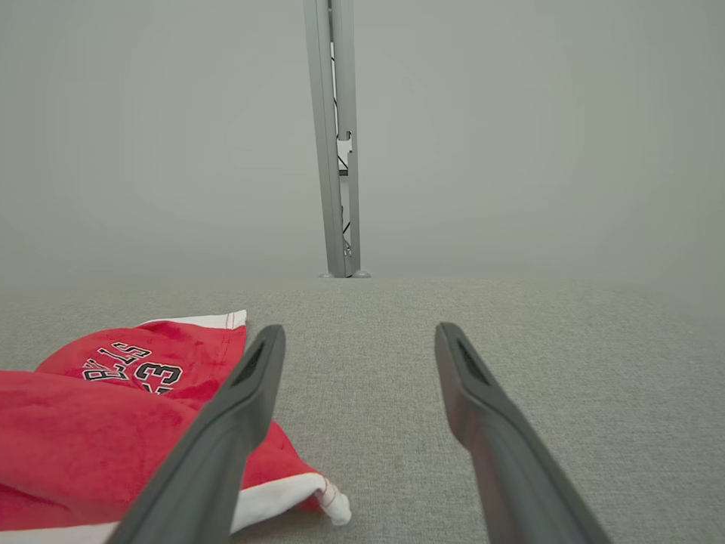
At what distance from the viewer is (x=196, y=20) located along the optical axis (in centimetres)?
58.6

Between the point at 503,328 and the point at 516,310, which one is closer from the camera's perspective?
the point at 503,328

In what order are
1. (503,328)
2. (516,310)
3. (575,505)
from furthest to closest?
(516,310)
(503,328)
(575,505)

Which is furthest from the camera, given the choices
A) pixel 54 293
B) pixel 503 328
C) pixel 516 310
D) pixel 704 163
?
pixel 704 163

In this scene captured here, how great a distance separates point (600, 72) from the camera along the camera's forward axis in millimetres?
590

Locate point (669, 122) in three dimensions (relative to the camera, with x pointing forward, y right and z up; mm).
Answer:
(611, 494, 240)

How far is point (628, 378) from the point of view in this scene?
0.889 ft

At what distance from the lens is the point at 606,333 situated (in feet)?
1.067

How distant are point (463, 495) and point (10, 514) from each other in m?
0.224

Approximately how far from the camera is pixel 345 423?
9.00 inches

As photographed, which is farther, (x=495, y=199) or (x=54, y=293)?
(x=495, y=199)

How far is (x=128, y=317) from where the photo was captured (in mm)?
357

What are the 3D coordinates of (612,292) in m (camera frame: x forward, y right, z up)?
(0.402, 0.269, -0.023)

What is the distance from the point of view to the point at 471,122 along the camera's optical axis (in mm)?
633

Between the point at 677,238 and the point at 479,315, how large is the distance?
58.4cm

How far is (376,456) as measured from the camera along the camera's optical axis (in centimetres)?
20.7

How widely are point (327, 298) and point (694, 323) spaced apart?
0.354 m

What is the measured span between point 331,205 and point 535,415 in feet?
1.781

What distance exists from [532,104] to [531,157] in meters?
0.082

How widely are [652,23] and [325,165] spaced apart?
534mm

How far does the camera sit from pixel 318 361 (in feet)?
0.936

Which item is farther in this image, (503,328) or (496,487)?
(503,328)

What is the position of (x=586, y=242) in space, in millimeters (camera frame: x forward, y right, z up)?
(704, 417, 55)
